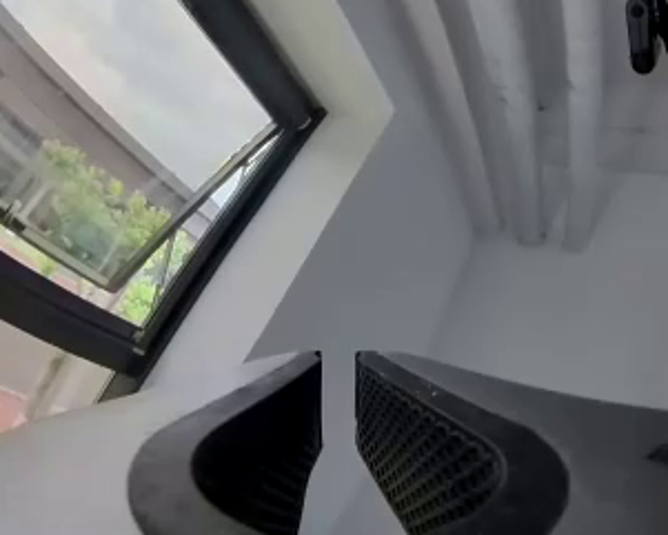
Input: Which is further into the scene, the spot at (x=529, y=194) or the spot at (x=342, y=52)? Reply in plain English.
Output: In terms of distance to the camera, between the spot at (x=529, y=194) and the spot at (x=342, y=52) the larger belongs to the spot at (x=529, y=194).
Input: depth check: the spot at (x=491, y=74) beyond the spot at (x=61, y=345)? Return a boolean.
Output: True
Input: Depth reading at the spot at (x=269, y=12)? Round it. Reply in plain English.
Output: Measured from the camera, the spot at (x=269, y=12) is 65 centimetres away.
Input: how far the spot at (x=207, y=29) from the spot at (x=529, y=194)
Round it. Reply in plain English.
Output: The distance separating the spot at (x=207, y=29) and the spot at (x=529, y=194) is roughly 124 centimetres.
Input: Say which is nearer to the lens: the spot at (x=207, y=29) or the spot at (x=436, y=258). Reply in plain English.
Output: Out of the spot at (x=207, y=29) and the spot at (x=436, y=258), closest to the camera is the spot at (x=207, y=29).
